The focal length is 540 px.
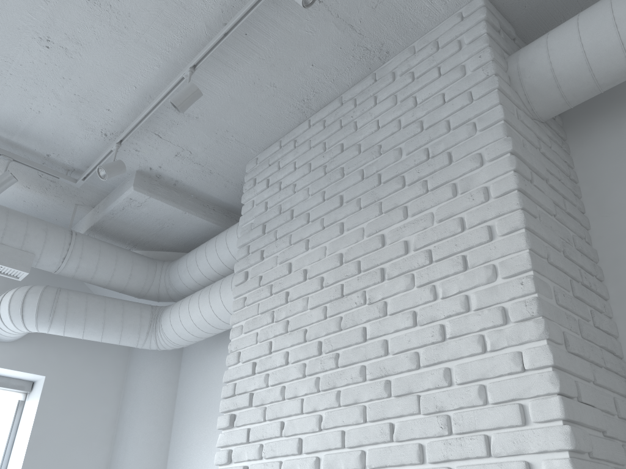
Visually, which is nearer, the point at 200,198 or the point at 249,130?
the point at 249,130

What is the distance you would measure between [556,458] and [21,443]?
3631 millimetres

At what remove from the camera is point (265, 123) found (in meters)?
3.05

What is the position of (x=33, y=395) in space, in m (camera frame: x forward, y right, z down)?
(3.93, -2.03, 1.17)

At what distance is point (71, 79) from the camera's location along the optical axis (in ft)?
9.16

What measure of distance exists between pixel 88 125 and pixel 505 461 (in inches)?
107

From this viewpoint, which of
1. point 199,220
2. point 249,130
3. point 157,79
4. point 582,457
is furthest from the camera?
point 199,220

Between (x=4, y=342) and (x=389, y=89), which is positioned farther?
(x=4, y=342)

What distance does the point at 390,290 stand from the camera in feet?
6.81

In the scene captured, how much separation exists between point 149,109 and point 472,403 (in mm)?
2152

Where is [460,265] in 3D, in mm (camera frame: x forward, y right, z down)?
(1870, 509, 106)

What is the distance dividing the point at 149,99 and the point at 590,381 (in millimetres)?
2434

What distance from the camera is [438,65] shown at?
2352 millimetres

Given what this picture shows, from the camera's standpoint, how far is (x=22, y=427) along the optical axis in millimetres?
3850

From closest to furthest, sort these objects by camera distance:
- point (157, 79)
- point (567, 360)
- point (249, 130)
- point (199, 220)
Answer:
point (567, 360)
point (157, 79)
point (249, 130)
point (199, 220)

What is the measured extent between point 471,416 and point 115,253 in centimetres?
285

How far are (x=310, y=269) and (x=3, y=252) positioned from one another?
206 cm

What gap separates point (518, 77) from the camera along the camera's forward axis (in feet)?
7.01

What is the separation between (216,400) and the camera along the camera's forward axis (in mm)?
3758

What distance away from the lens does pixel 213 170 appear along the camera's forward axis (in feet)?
11.3

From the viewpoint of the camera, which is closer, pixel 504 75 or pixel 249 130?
pixel 504 75

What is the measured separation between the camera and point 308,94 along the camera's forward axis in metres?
2.85

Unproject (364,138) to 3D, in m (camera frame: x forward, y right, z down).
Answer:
(2.56, 0.24, -0.45)
